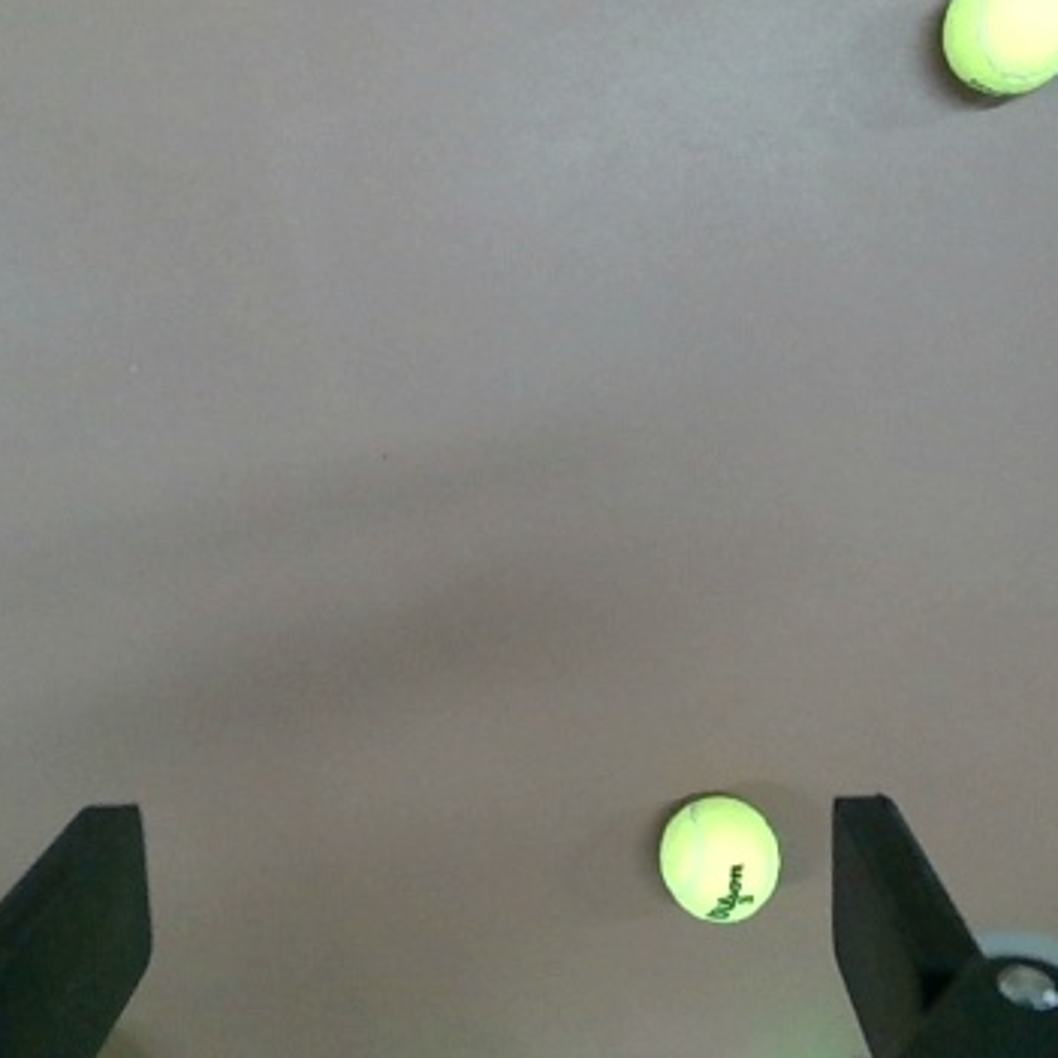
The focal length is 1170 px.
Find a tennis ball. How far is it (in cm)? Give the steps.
Pixel: (718, 842)
Edge pixels: (720, 797), (720, 920)
Size in the image = 920 − 797 = 123 px
Physical size ≈ 6.5 cm
Depth = focal length × physical size ÷ size in the image = 1170 × 6.5 ÷ 123 = 61.8 cm
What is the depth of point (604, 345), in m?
0.661
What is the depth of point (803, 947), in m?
0.711
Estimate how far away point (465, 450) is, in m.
0.671
